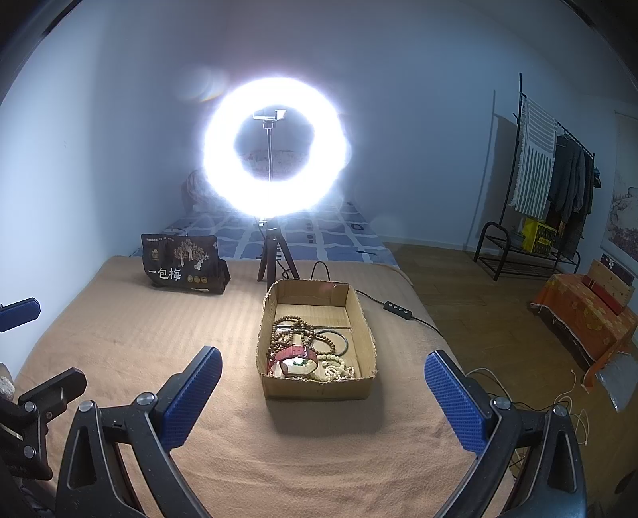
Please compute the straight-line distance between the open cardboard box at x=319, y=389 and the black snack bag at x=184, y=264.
Roughly 43.4 centimetres in a straight line.
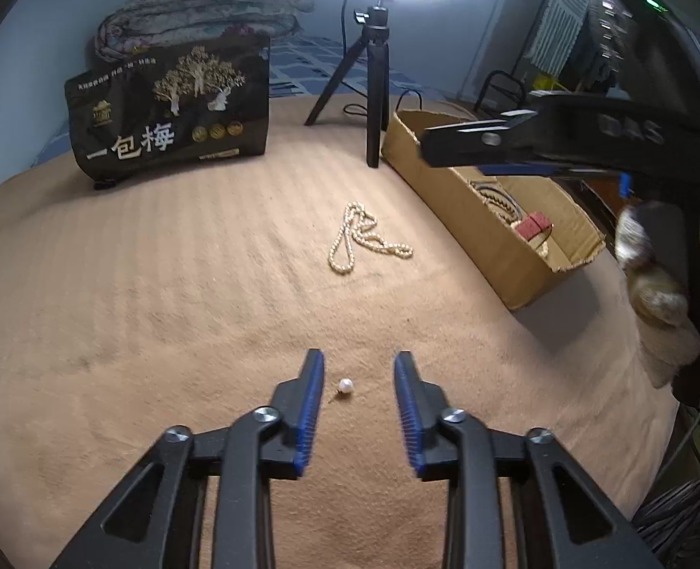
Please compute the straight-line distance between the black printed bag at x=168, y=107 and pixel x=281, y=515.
Roughly 36.0 centimetres in a straight line.
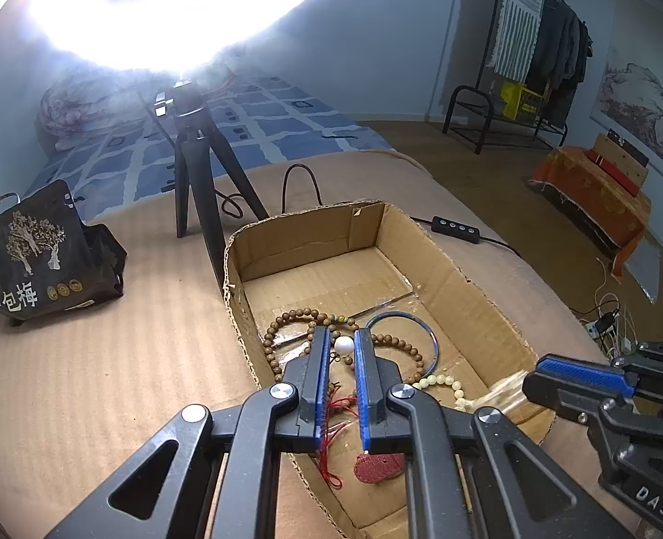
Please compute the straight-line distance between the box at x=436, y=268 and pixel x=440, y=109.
Roughly 210.4 centimetres in a straight line.
